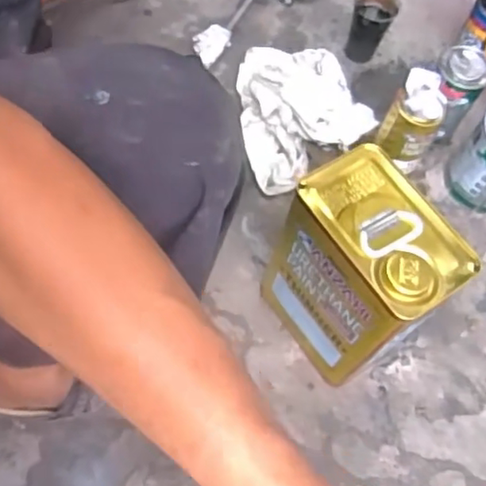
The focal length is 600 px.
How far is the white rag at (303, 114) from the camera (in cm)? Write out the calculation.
Opposite edges: (275, 48), (275, 195)
Physical size ≈ 22.1 cm
Size in the image = 195 - 48 = 147 px
Distance from the camera = focal length × physical size / size in the image = 600 × 22.1 / 147 = 90.2 cm
